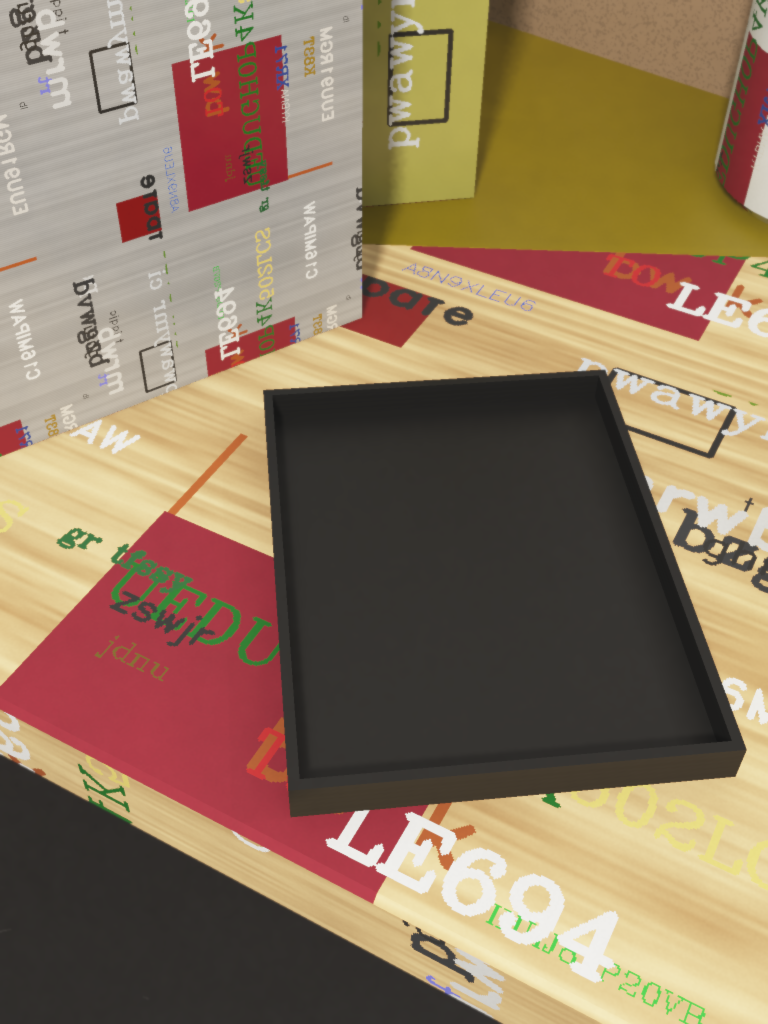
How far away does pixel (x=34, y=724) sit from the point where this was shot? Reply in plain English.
0.300m, roughly.
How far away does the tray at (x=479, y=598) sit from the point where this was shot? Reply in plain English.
0.325m, roughly.
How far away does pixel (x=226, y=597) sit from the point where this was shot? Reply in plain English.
0.328m, roughly.
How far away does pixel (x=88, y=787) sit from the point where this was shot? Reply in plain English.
0.309m, roughly.
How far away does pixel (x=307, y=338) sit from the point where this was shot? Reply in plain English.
0.406m, roughly.
